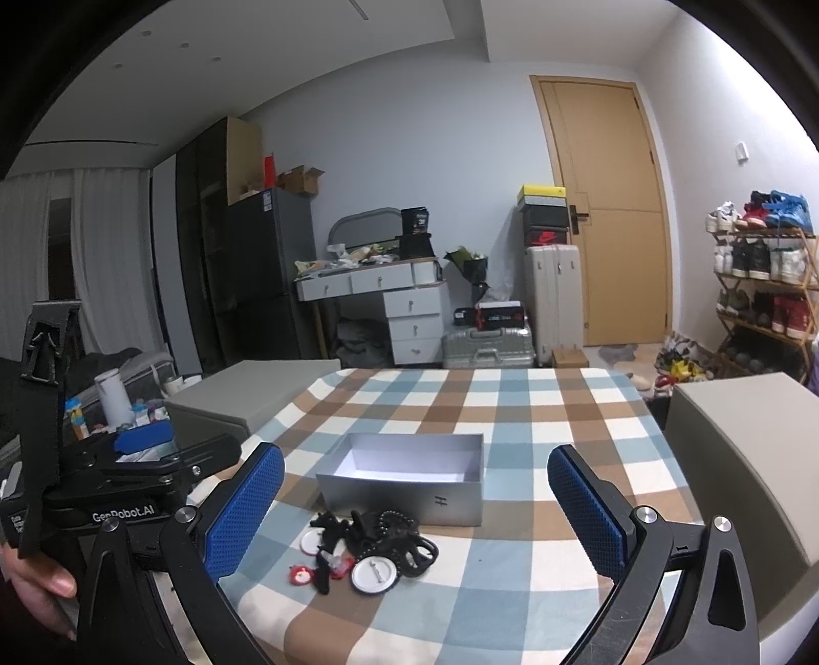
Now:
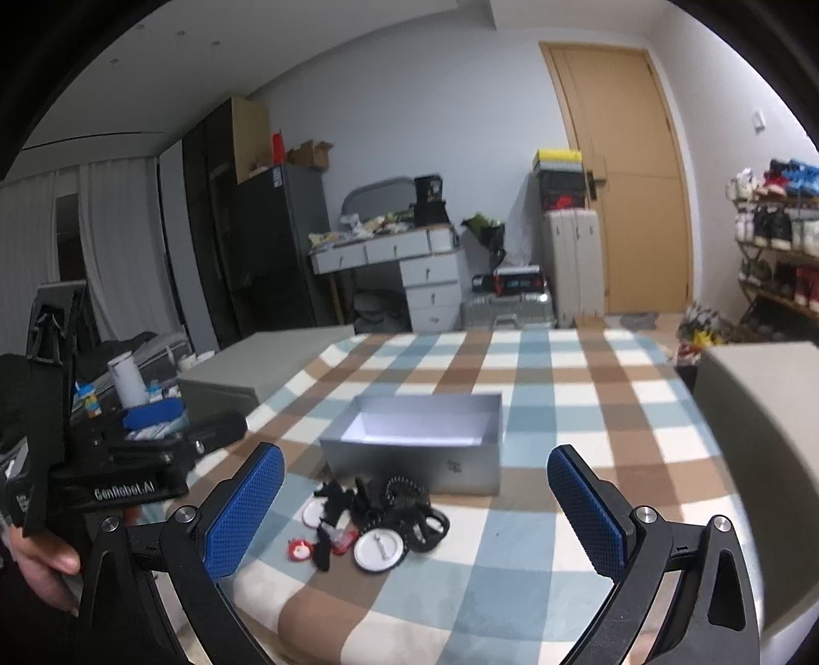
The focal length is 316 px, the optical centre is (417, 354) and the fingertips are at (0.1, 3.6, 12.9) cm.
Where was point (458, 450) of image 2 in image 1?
[444, 486]
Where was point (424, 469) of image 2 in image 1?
[413, 503]
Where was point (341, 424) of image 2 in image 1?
[334, 460]
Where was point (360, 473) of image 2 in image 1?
[354, 506]
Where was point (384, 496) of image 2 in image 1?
[377, 527]
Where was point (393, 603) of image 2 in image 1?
[389, 620]
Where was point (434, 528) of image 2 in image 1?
[424, 555]
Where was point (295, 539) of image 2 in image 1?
[296, 565]
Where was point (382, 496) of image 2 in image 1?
[376, 527]
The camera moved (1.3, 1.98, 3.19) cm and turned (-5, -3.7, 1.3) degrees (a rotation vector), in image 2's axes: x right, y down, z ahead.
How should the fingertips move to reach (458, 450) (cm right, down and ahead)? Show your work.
In image 1: (444, 486)
Lens distortion: small
Corrected for the turn = (444, 486) rotated by (5, 3.7, -1.3) degrees = (466, 455)
Shift in x = 466 − 458 = 8 px, too small to triangulate
Depth by eye ≈ 26.7 cm
Right of the camera ≈ 3.6 cm
Down from the camera ≈ 8.4 cm
From the fingertips = (right, down, depth) − fingertips = (3.6, 8.4, 26.7) − (0.1, 3.6, 12.9) = (3.5, 4.8, 13.8) cm
If I closed now, would that point be between the fingertips? no
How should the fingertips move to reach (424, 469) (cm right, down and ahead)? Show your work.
In image 1: (413, 503)
Lens distortion: small
Corrected for the turn = (413, 503) rotated by (5, 3.7, -1.3) degrees = (436, 471)
Shift in x = 436 − 424 = 12 px
Pixels from centre = 436 − 417 = 19 px
Depth = (focal length × move right − pixels from centre × move ahead) ÷ shift = (316 × 1.3 − 19 × 3.19) ÷ 12 = (410.8 − 60.61) ÷ 12 = 350.19 ÷ 12 = 29.2 cm
Right of the camera ≈ 0.6 cm
Down from the camera ≈ 11.2 cm
From the fingertips = (right, down, depth) − fingertips = (0.6, 11.2, 29.2) − (0.1, 3.6, 12.9) = (0.5, 7.6, 16.3) cm
If I closed now, would that point be between the fingertips? no
